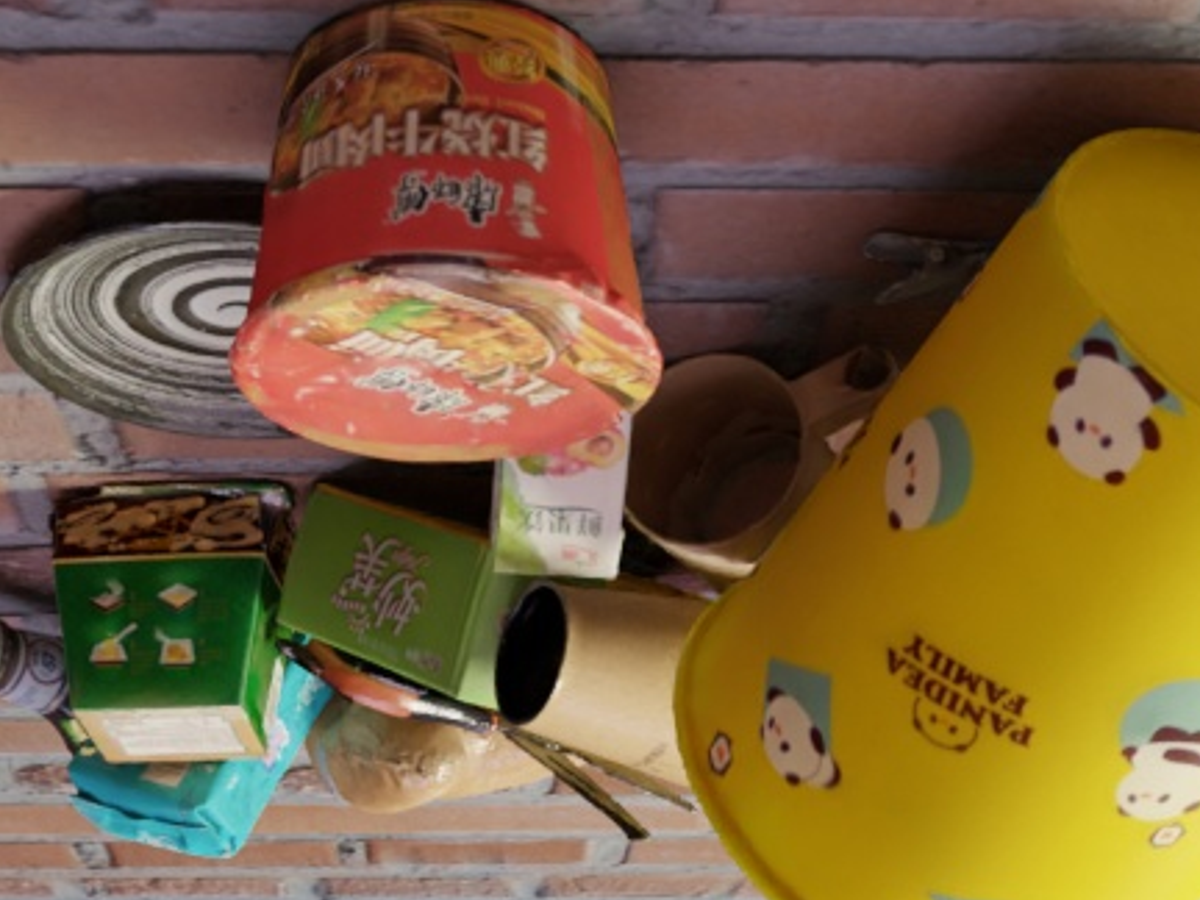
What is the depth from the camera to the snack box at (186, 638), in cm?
119.0
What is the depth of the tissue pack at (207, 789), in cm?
126.1
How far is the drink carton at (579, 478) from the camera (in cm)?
98.9
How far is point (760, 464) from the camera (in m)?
1.02
